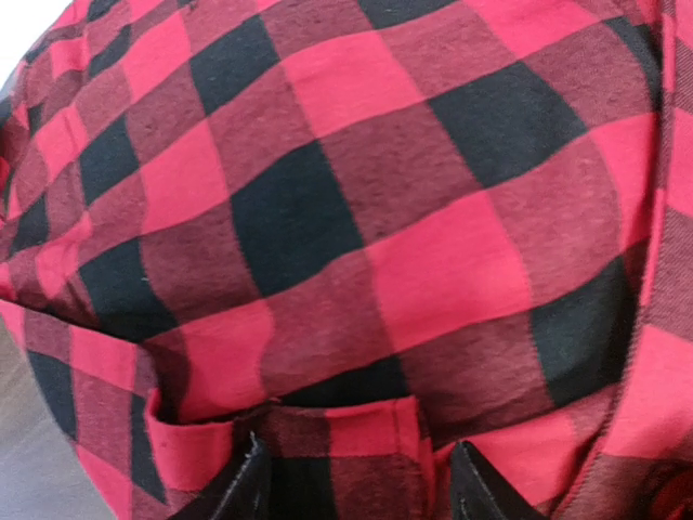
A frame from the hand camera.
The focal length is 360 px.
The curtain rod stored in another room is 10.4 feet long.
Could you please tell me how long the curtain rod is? 10.4 feet
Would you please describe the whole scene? A piece of red and black checked fabric, which looks like a garment, fills most of the view and lies in loose folds on a greyish surface. Two black, ridged gripper fingers reach in from the bottom edge, close to the cloth.
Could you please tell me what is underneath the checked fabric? A greyish surface
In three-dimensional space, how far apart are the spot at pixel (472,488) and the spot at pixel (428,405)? 1.2 in
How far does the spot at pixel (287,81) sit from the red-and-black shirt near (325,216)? 2.3 in
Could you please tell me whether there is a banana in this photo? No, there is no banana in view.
